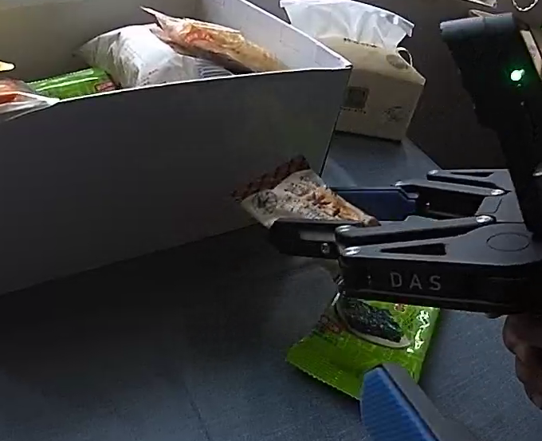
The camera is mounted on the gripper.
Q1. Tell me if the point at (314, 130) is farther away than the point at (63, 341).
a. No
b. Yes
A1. b

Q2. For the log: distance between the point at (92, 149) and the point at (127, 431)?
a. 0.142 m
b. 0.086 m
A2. a

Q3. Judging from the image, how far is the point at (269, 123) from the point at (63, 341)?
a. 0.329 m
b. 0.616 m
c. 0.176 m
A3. c

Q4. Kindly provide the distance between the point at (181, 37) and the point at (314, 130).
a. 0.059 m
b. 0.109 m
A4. b

